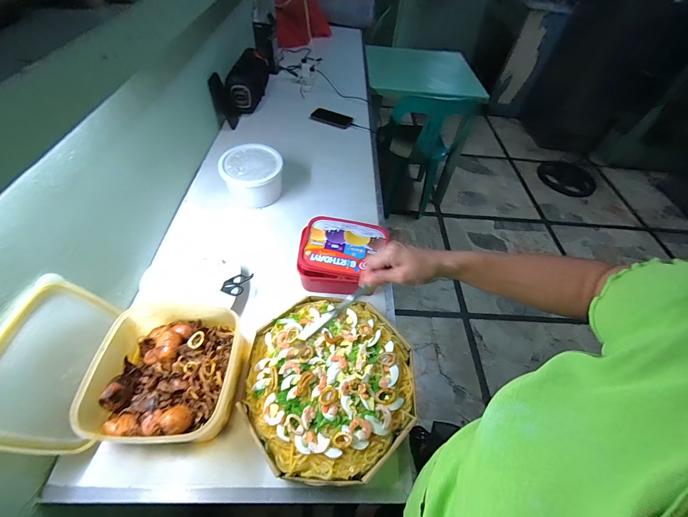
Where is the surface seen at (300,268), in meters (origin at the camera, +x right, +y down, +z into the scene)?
(-0.093, 0.022, 0.634)

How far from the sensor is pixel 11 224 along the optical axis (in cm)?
38.3

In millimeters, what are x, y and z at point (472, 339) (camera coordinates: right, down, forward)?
(610, 385, 1396)

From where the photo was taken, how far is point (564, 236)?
183.5 cm

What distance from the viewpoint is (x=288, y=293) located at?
0.881m

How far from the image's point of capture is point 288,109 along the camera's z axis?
3.886 feet

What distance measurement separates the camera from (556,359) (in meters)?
0.248

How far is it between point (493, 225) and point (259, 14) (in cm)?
170.1

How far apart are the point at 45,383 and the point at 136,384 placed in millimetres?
122

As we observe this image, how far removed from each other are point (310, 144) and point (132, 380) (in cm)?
85.8

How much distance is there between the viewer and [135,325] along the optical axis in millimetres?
549

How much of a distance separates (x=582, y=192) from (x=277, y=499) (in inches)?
101.16

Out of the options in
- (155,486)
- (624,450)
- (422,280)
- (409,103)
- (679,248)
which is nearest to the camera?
(624,450)

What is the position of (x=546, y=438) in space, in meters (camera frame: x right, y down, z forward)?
(0.147, 0.131, 0.214)

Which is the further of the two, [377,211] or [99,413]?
[377,211]

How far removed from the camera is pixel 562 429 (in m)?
0.211

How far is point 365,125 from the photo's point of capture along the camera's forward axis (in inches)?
44.89

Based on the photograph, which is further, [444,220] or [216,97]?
[444,220]

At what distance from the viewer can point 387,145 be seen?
1.709 meters

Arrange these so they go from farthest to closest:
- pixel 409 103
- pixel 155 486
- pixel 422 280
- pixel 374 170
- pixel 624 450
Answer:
pixel 409 103, pixel 374 170, pixel 155 486, pixel 422 280, pixel 624 450

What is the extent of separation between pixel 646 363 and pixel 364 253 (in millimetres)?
501

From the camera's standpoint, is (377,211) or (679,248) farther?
(679,248)

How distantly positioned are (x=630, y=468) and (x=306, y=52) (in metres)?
1.775
